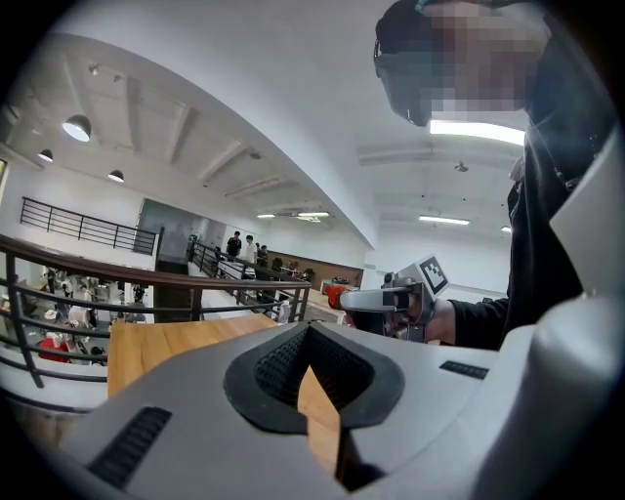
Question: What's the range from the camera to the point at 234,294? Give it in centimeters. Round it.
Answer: 275 centimeters, roughly.

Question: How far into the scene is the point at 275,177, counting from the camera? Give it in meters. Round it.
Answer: 3.60 meters.

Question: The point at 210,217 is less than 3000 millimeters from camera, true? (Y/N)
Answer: N

